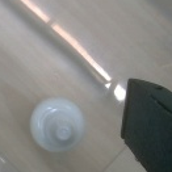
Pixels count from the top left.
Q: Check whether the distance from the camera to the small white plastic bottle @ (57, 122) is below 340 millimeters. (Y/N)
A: Y.
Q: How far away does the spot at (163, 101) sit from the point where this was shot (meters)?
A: 0.092
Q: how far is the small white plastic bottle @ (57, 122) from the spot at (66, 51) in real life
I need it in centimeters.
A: 5.4
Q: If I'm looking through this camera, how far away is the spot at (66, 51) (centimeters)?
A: 21.9
